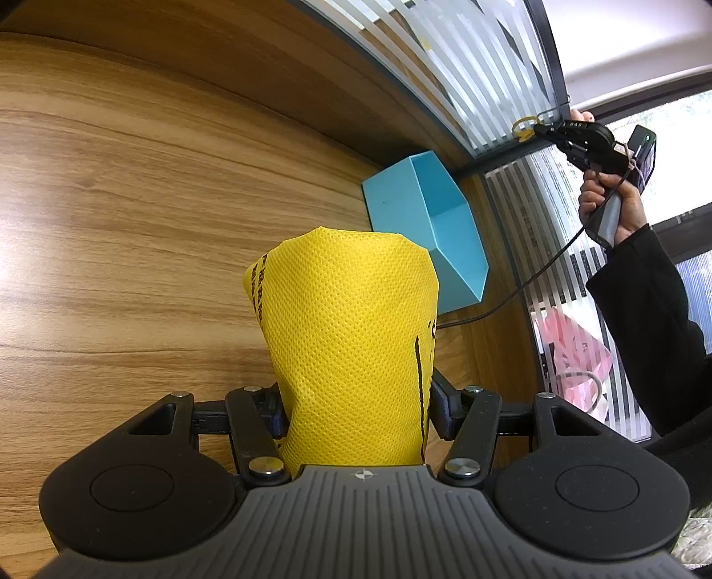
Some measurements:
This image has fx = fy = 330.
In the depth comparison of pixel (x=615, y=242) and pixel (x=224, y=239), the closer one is pixel (x=224, y=239).
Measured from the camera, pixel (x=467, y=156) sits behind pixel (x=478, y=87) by 17.9 cm.
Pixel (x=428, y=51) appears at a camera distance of 32.5 cm.
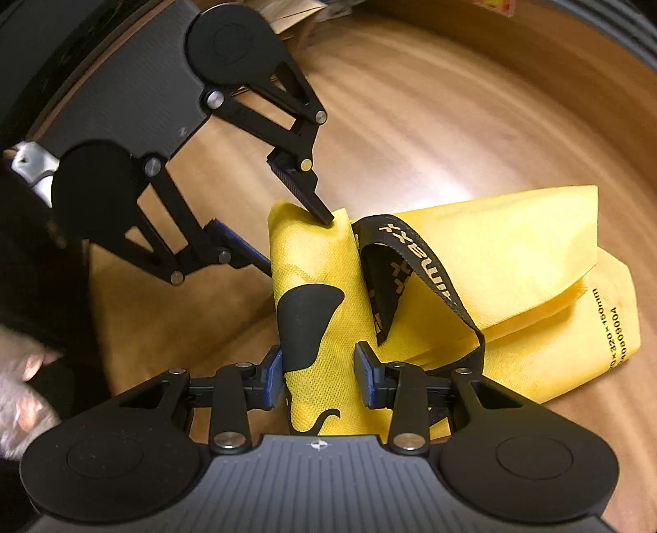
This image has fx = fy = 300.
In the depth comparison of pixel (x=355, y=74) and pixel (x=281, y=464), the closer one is pixel (x=281, y=464).
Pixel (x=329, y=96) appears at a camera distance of 31.8 cm.
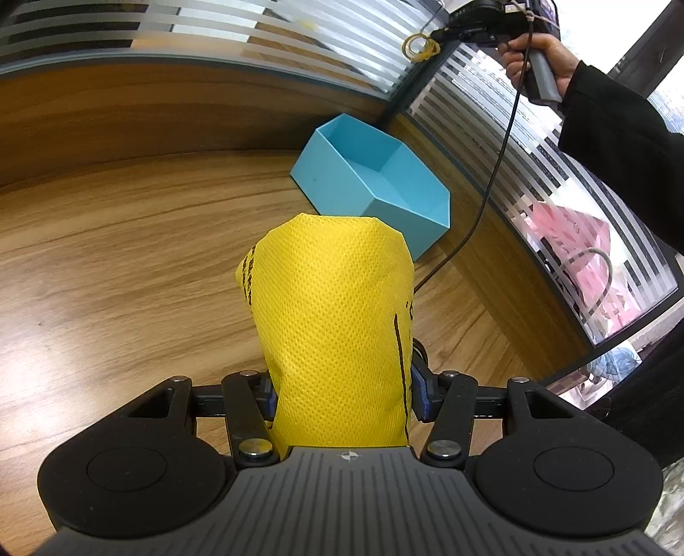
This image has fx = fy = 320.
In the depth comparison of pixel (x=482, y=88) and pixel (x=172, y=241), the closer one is pixel (x=172, y=241).
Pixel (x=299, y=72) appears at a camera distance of 37.7 cm.
